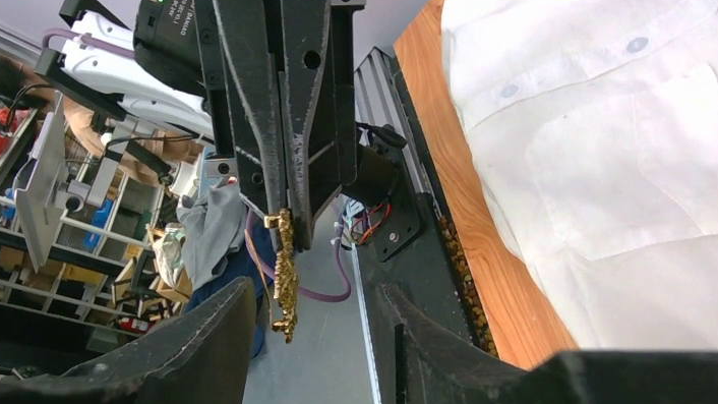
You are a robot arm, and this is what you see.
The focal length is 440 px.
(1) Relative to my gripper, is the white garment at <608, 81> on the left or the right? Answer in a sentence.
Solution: That's right.
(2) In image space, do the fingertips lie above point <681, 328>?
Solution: Yep.
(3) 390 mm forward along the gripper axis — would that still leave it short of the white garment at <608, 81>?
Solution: Nope.
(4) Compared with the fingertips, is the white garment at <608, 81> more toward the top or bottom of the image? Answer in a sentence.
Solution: The white garment at <608, 81> is closer to the top edge than the fingertips.
